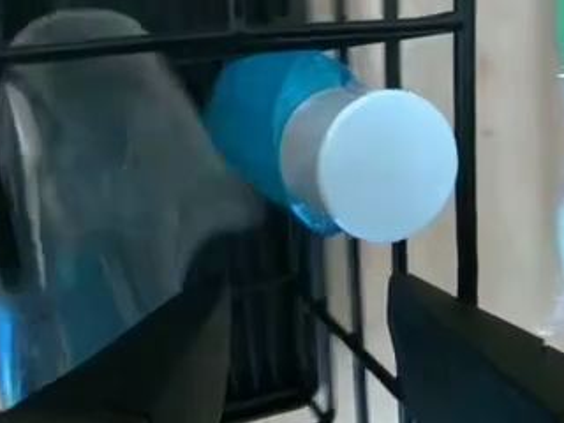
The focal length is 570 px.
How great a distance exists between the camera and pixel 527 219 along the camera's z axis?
0.212 metres

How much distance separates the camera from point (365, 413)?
0.216 meters

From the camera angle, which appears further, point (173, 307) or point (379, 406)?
point (379, 406)

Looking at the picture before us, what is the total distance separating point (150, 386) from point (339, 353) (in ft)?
0.538

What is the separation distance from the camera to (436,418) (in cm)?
8.8

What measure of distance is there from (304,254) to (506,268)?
76 millimetres

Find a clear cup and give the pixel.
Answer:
[87, 138]

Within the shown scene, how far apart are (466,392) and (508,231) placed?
0.148 m

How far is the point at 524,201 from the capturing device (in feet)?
0.690

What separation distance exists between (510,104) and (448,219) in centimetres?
4.6

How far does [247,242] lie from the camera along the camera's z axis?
8.05 inches

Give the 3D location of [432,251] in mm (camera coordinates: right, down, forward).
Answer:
(55, 15, 214)

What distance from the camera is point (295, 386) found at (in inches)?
8.62

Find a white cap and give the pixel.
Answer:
(369, 163)

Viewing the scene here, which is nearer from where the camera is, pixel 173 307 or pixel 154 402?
pixel 154 402

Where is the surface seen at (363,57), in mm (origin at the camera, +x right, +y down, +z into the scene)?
(27, -52, 192)

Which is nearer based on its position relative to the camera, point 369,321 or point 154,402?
point 154,402

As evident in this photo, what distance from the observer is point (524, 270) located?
8.52 inches

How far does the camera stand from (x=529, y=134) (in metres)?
0.205

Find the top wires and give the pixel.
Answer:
[356,351]
